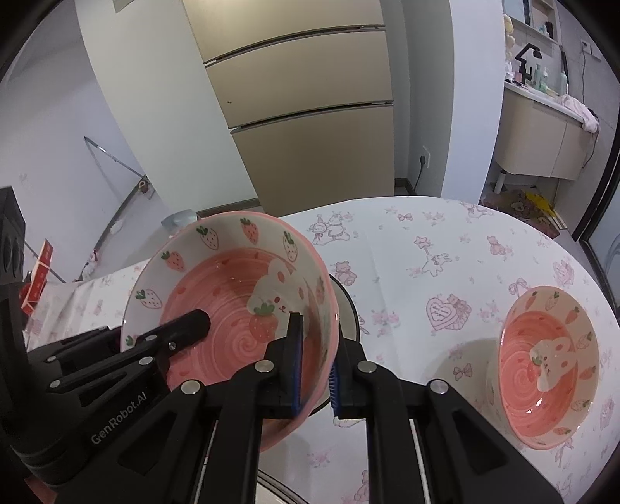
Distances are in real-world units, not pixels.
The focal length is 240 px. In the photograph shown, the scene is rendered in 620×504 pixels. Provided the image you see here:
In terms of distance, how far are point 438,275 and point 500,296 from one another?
0.241 ft

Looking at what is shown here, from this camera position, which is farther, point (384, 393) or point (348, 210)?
point (348, 210)

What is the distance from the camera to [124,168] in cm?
211.0

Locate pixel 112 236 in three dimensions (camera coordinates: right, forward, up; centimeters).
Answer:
(-204.9, 185.8, 22.9)

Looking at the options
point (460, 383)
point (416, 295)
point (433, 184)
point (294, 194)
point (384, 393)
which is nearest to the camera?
point (384, 393)

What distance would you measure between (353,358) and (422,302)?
5.54 inches

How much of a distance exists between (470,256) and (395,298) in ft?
0.336

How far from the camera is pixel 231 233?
13.4 cm

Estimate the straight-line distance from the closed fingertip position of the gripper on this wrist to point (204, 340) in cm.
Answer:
7.5

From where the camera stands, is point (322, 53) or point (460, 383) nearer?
point (460, 383)

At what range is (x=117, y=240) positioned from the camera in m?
1.775

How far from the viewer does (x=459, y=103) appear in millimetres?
578

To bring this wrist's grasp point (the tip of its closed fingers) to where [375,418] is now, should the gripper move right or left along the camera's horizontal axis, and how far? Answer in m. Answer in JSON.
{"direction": "right", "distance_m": 0.017}

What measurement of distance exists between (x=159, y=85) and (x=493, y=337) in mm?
1555

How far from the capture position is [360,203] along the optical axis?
292mm

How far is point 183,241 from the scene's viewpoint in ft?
0.427

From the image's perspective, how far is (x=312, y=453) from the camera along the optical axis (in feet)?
0.440

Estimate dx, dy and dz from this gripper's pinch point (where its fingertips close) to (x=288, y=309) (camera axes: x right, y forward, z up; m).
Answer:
(-0.014, 0.014, 0.005)

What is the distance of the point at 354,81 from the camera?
20.60 inches

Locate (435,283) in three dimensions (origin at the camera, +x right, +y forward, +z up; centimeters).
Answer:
(12.1, 20.5, -2.4)

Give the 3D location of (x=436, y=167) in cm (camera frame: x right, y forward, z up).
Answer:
(56.3, 88.6, 40.2)

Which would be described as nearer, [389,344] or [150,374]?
[150,374]

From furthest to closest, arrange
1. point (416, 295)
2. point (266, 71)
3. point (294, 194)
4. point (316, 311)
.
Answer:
point (294, 194), point (266, 71), point (416, 295), point (316, 311)

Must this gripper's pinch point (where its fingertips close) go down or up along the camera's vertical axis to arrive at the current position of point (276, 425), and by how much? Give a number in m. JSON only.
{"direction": "down", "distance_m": 0.029}

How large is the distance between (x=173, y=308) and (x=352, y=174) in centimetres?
76.3

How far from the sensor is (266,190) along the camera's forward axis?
84.8 centimetres

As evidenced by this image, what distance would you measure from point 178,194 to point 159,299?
162.6 cm
